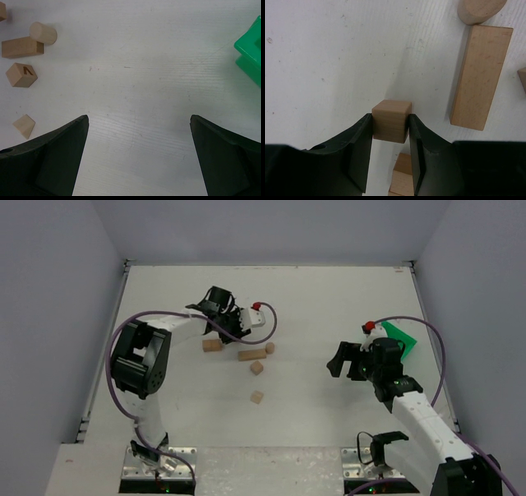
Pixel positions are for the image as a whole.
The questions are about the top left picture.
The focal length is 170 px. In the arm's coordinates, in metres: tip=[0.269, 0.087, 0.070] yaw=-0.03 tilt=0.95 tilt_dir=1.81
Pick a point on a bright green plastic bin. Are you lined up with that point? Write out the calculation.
Bright green plastic bin: pixel (260, 53)
Spot straight below the gripper: (162, 109)
Error right in the picture ≈ 0.094 m
Error up in the picture ≈ 0.049 m
Picture right, in the arm's axes = (cos(yaw), sin(yaw)) = (cos(-0.03), sin(-0.03)) = (1.000, -0.030)
Picture up, in the arm's axes = (-sin(yaw), cos(yaw)) = (0.030, 1.000)
Move = error right × picture right + error up × picture up = 0.094 × (1.000, -0.030) + 0.049 × (0.030, 1.000) = (0.095, 0.046) m
New position = tip + move = (0.269, 0.087) + (0.095, 0.046) = (0.364, 0.133) m
Length of the move = √(0.095² + 0.046²) = 0.106 m
Lined up (within 0.02 m)? 0.106 ≥ 0.02, so no
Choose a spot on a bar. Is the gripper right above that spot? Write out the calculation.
Bar: pixel (23, 47)
Spot straight below the gripper: (162, 109)
Error right in the picture ≈ -0.249 m
Error up in the picture ≈ 0.106 m
Picture right, in the arm's axes = (cos(yaw), sin(yaw)) = (cos(-0.03), sin(-0.03)) = (1.000, -0.030)
Picture up, in the arm's axes = (-sin(yaw), cos(yaw)) = (0.030, 1.000)
Move = error right × picture right + error up × picture up = -0.249 × (1.000, -0.030) + 0.106 × (0.030, 1.000) = (-0.246, 0.113) m
New position = tip + move = (0.269, 0.087) + (-0.246, 0.113) = (0.023, 0.200) m
Length of the move = √((-0.246)² + 0.113²) = 0.271 m
Lined up (within 0.02 m)? 0.271 ≥ 0.02, so no
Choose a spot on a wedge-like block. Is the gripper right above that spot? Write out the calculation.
Wedge-like block: pixel (24, 125)
Spot straight below the gripper: (162, 109)
Error right in the picture ≈ -0.251 m
Error up in the picture ≈ -0.035 m
Picture right, in the arm's axes = (cos(yaw), sin(yaw)) = (cos(-0.03), sin(-0.03)) = (1.000, -0.030)
Picture up, in the arm's axes = (-sin(yaw), cos(yaw)) = (0.030, 1.000)
Move = error right × picture right + error up × picture up = -0.251 × (1.000, -0.030) + (-0.035) × (0.030, 1.000) = (-0.252, -0.027) m
New position = tip + move = (0.269, 0.087) + (-0.252, -0.027) = (0.017, 0.060) m
Length of the move = √((-0.252)² + (-0.027)²) = 0.253 m
Lined up (within 0.02 m)? 0.253 ≥ 0.02, so no
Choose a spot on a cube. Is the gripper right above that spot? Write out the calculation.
Cube: pixel (21, 75)
Spot straight below the gripper: (162, 109)
Error right in the picture ≈ -0.235 m
Error up in the picture ≈ 0.053 m
Picture right, in the arm's axes = (cos(yaw), sin(yaw)) = (cos(-0.03), sin(-0.03)) = (1.000, -0.030)
Picture up, in the arm's axes = (-sin(yaw), cos(yaw)) = (0.030, 1.000)
Move = error right × picture right + error up × picture up = -0.235 × (1.000, -0.030) + 0.053 × (0.030, 1.000) = (-0.233, 0.060) m
New position = tip + move = (0.269, 0.087) + (-0.233, 0.060) = (0.036, 0.147) m
Length of the move = √((-0.233)² + 0.060²) = 0.241 m
Lined up (within 0.02 m)? 0.241 ≥ 0.02, so no
